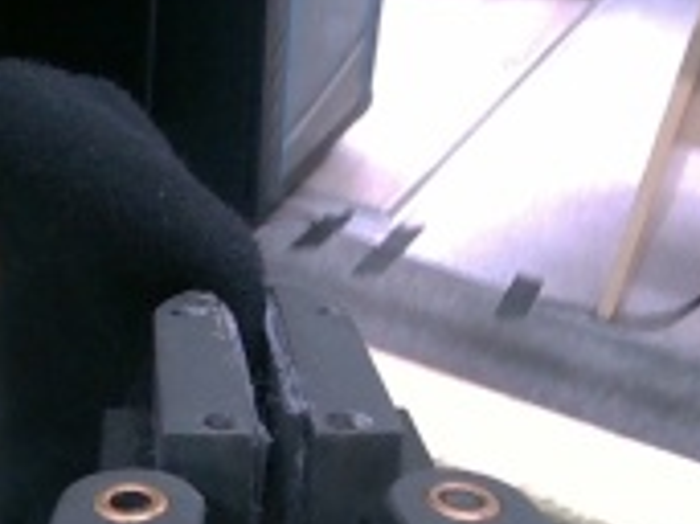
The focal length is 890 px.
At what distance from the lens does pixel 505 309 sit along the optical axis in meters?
1.586

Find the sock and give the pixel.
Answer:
(75, 300)

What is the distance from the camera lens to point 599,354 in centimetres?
150.9

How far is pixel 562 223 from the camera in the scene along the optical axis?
6.018 ft

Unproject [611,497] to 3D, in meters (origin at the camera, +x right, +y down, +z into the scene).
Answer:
(0.100, 0.093, 0.370)

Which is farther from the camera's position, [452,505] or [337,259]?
[337,259]

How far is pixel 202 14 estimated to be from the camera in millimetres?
1380

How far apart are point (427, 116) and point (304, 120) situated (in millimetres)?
539

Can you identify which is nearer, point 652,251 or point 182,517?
point 182,517

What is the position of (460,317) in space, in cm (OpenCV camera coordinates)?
(17.8, 9.5, 156.1)

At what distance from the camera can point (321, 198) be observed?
6.074 feet

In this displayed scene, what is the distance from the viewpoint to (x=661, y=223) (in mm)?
1618

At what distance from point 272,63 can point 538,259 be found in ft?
2.013

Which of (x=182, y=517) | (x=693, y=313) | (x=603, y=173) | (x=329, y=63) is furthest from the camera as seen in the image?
(x=603, y=173)

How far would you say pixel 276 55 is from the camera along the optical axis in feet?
4.850

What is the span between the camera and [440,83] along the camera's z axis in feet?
7.767

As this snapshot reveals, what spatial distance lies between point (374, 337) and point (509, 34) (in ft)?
4.808
